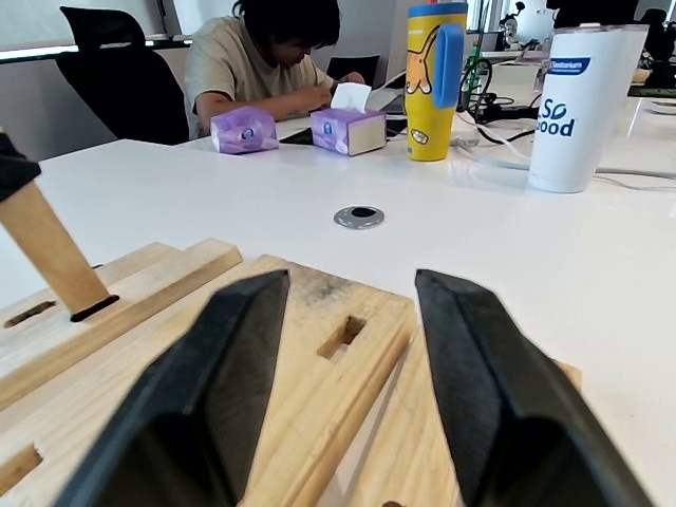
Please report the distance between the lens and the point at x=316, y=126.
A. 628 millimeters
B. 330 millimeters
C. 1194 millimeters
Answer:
A.
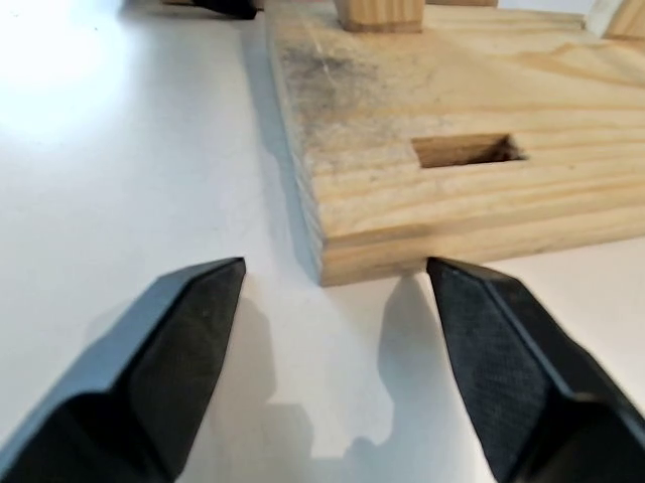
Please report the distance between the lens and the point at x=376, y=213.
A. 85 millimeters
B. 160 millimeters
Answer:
A.
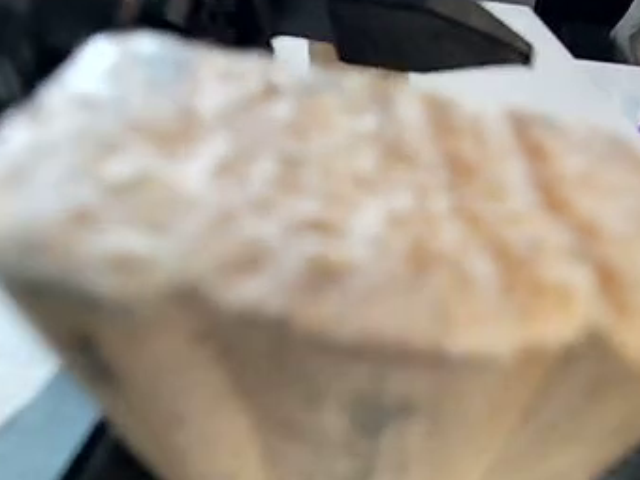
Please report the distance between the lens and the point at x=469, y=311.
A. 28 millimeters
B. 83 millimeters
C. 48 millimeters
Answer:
C.
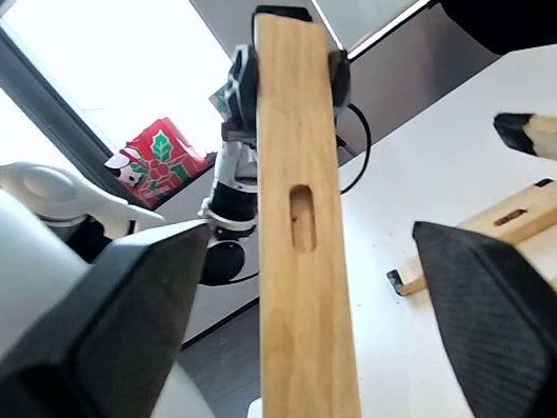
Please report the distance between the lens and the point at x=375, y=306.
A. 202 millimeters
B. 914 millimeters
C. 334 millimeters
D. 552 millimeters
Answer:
C.
